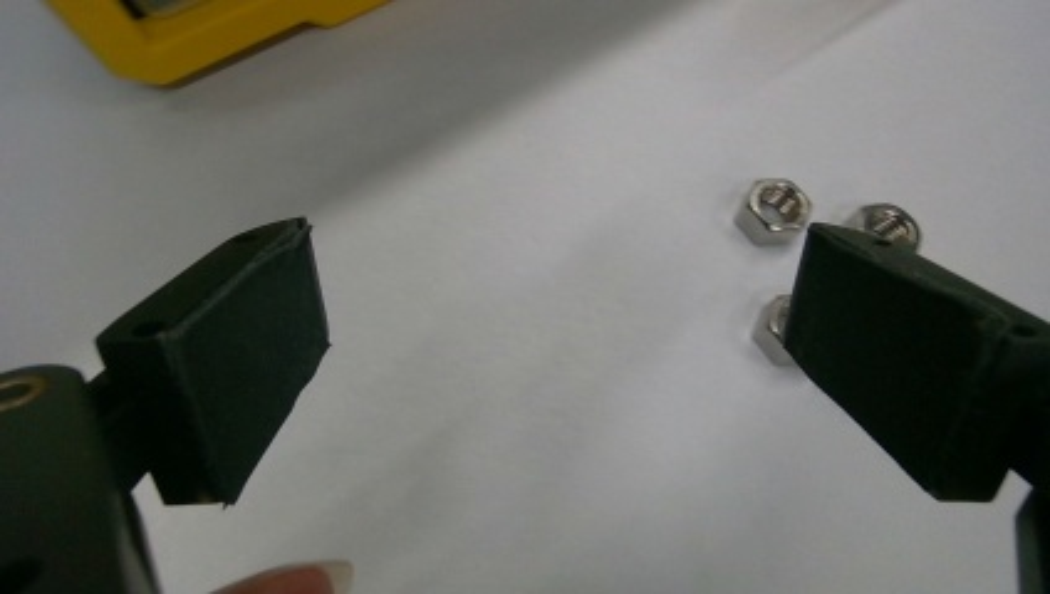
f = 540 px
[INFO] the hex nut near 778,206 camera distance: 19 cm
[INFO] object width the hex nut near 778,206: 2 cm
